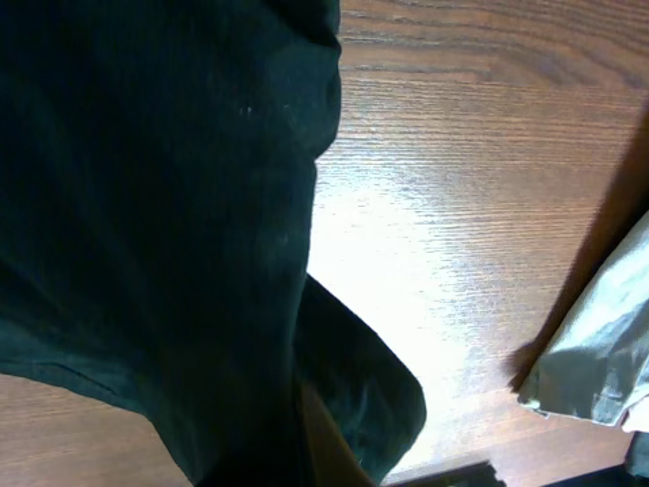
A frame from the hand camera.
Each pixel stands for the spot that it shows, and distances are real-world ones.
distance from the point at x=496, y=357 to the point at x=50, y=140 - 304 millimetres
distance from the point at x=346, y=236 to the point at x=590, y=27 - 152 millimetres
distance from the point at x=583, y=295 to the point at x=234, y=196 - 252 millimetres
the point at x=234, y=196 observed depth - 168 millimetres
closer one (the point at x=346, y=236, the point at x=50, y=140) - the point at x=50, y=140
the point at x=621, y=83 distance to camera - 242 millimetres
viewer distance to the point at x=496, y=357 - 322 millimetres
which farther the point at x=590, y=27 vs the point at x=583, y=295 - the point at x=583, y=295
